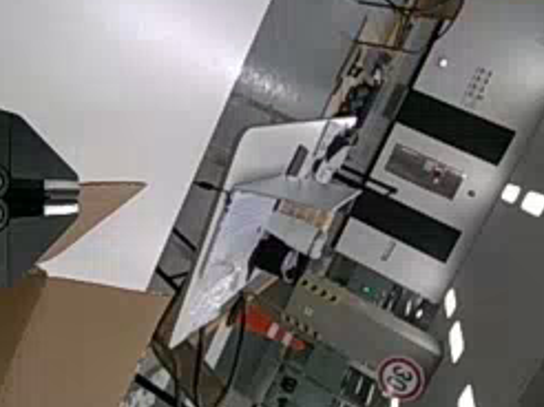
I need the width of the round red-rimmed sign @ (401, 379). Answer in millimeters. 423 millimeters
